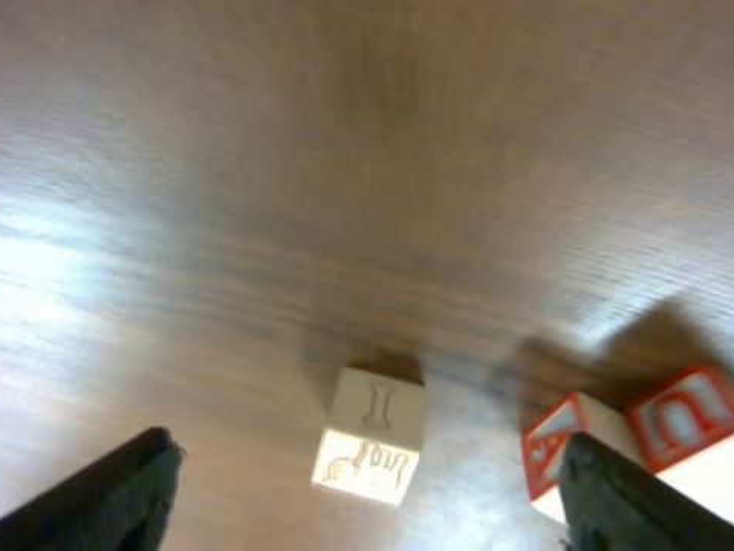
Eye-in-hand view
> How far is point (207, 208) located from point (699, 395) in m?
0.162 m.
> How far away from the viewer does point (548, 144) sit in m?
0.131 m.
> ok so point (207, 208) and point (288, 430), which one is further away from the camera in this shot
Point (288, 430).
> How far off is point (19, 190) from whoever took this picture in m?
0.161 m.
> Work out how far point (3, 435) is from the camera's viewpoint. [m]
0.226 m.
> Where along the depth axis is point (699, 395), counting from the camera in m?
0.150 m.
> Checking: how far is point (453, 253) from my camera right now in m?
0.150 m.
